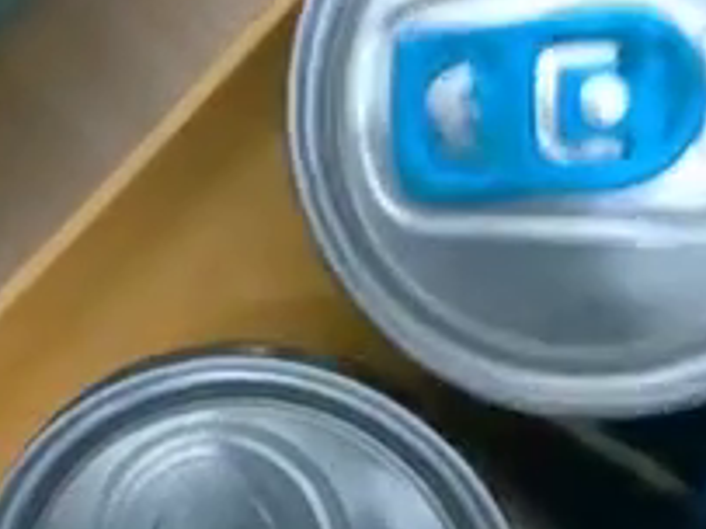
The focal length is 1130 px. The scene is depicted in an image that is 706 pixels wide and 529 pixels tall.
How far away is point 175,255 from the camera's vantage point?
22.9 cm

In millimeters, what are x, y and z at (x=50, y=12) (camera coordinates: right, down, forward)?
(-63, -52, 231)

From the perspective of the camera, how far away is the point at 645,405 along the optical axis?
0.325ft

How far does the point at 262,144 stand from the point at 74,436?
0.137 m

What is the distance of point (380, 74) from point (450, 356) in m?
0.024

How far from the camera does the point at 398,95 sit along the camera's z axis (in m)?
0.098

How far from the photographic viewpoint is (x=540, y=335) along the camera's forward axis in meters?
0.099

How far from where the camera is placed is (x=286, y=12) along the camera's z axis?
0.598ft

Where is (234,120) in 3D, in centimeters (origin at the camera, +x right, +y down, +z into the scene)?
(-2.3, -2.7, 21.3)

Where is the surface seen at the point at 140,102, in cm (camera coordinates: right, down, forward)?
(-4.4, -3.3, 23.2)

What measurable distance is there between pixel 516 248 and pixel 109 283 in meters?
0.141

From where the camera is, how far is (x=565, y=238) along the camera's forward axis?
0.324 ft

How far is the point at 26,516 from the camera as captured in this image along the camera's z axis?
0.319 ft

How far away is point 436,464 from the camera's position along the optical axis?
0.099 metres

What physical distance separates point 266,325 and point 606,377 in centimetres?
13.7

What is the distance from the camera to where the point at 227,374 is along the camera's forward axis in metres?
0.098

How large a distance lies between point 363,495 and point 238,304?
5.28 inches
